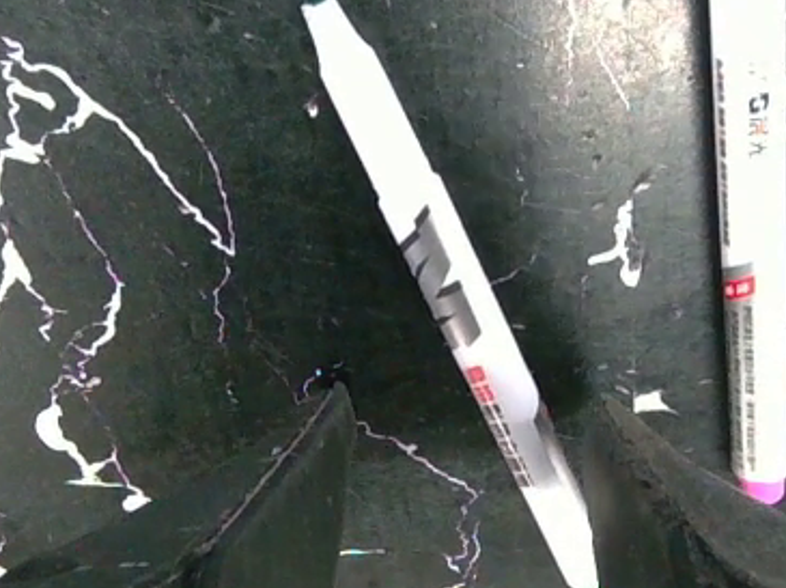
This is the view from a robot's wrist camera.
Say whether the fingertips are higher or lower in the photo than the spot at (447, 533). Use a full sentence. The fingertips are higher in the photo.
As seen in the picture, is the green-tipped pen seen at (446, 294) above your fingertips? Yes.
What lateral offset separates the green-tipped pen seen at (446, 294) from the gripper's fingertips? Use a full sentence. Laterally, the green-tipped pen seen at (446, 294) lies away from the gripper tips by 0.2 cm to the left.
